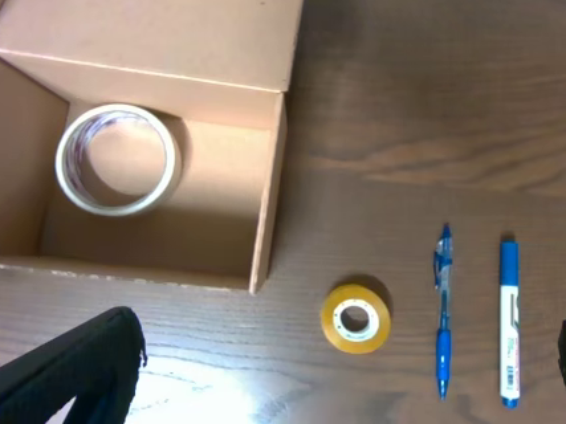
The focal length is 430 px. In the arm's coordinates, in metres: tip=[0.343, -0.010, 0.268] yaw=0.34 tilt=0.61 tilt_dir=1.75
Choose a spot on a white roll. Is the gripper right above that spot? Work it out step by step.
White roll: at (117, 158)
Spot straight below the gripper: (311, 278)
Gap right in the image ~ -0.166 m
Gap up in the image ~ 0.098 m
Image right, in the arm's axes = (cos(yaw), sin(yaw)) = (cos(0.34), sin(0.34)) = (0.943, 0.333)
Image up, in the arm's axes = (-sin(yaw), cos(yaw)) = (-0.333, 0.943)
Move = gap right * image right + gap up * image up = -0.166 * (0.943, 0.333) + 0.098 * (-0.333, 0.943) = (-0.189, 0.037) m
New position = tip + move = (0.343, -0.010) + (-0.189, 0.037) = (0.154, 0.027) m
Length of the move = sqrt((-0.189)**2 + 0.037**2) = 0.193 m
Lined up (within 0.02 m)? 0.193 >= 0.02, so no
